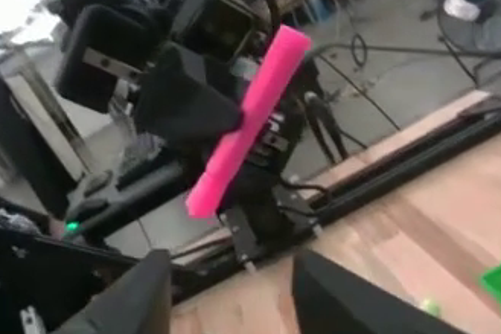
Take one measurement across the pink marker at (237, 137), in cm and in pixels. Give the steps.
Real size ≈ 11.7 cm
Edge pixels: (193, 215), (298, 32)
Apparent size = √((298 − 193)² + (215 − 32)²) = 211 px
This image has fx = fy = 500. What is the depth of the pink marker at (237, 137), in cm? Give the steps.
Depth = focal length × real size ÷ apparent size = 500 × 11.7 ÷ 211 = 27.7 cm
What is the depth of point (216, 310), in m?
0.660
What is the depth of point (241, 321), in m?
0.609
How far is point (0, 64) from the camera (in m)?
4.026
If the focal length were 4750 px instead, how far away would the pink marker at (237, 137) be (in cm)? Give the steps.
Depth = focal length × real size ÷ apparent size = 4750 × 11.7 ÷ 211 = 263.4 cm
